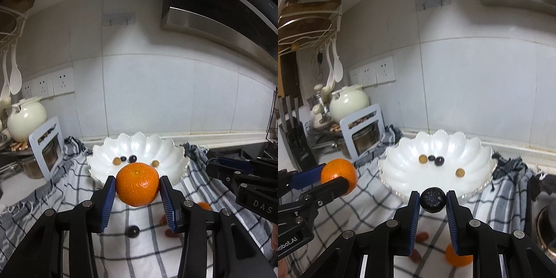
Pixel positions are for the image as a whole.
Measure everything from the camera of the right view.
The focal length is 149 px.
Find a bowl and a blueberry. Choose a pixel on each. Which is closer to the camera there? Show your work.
Bowl: pixel (401, 163), depth ≈ 41.2 cm
Blueberry: pixel (432, 199), depth ≈ 11.6 cm
Comparison: 11.6 < 41.2
Closer to the camera: blueberry
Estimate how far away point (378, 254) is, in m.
0.054
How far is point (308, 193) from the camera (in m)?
0.089
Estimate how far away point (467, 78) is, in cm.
37.0
